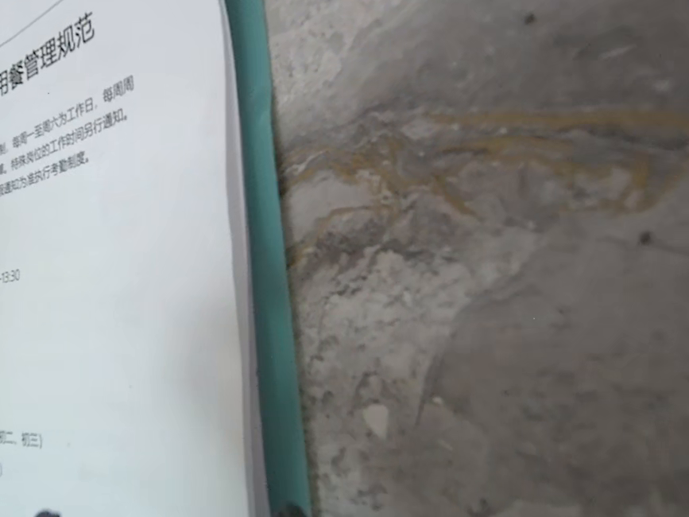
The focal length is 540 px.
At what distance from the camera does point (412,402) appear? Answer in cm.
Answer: 11.3 centimetres
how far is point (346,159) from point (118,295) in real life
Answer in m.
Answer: 0.070 metres
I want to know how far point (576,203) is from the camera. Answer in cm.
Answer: 10.7 centimetres
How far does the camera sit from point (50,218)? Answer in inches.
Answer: 5.9 inches
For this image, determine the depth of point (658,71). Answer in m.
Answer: 0.105 metres
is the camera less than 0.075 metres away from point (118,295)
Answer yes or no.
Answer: No
